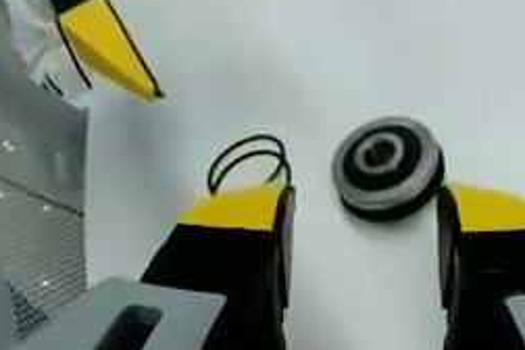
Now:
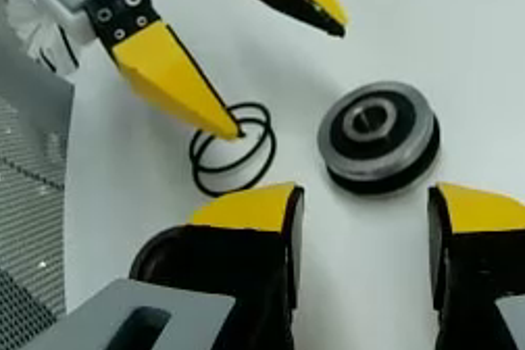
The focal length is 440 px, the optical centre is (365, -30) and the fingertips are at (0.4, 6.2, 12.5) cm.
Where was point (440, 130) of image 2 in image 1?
[443, 161]
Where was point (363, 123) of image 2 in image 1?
[373, 157]
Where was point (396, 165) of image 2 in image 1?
[405, 195]
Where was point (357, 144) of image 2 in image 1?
[368, 176]
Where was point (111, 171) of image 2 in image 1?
[133, 199]
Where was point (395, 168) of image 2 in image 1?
[403, 198]
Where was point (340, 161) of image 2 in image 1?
[352, 191]
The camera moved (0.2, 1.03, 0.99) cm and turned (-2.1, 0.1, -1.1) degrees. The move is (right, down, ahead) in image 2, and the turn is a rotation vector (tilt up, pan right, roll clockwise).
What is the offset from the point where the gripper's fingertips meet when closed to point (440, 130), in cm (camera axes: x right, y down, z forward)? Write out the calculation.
In image 1: (443, 161)
Lens distortion: too large to triangulate
Estimated depth ≈ 15.6 cm
Right of the camera ≈ 2.8 cm
Down from the camera ≈ 6.0 cm
Offset = (right, down, depth) − fingertips = (2.8, 6.0, 15.6) − (0.4, 6.2, 12.5) = (2.4, -0.2, 3.1) cm
Is that point where the fingertips would close? no
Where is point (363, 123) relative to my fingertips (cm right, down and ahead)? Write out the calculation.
In image 1: (373, 157)
Lens distortion: too large to triangulate
Estimated depth ≈ 14.7 cm
Right of the camera ≈ -0.1 cm
Down from the camera ≈ 5.4 cm
Offset = (right, down, depth) − fingertips = (-0.1, 5.4, 14.7) − (0.4, 6.2, 12.5) = (-0.5, -0.8, 2.2) cm
Is that point where the fingertips would close? no
